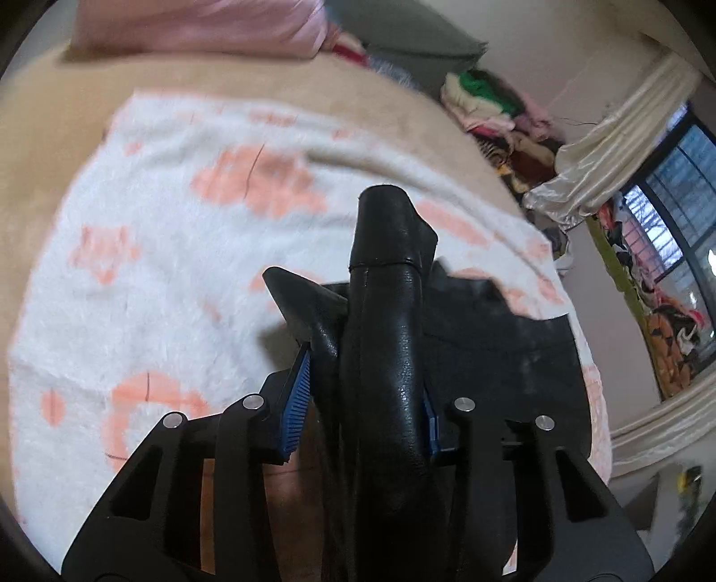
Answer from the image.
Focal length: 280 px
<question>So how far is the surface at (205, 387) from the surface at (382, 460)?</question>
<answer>about 12.5 centimetres</answer>
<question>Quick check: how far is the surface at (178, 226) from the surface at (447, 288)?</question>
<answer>about 26.8 centimetres</answer>
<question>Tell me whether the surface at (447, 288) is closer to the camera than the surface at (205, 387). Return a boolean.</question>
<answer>false</answer>
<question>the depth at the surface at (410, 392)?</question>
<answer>about 8.1 centimetres</answer>
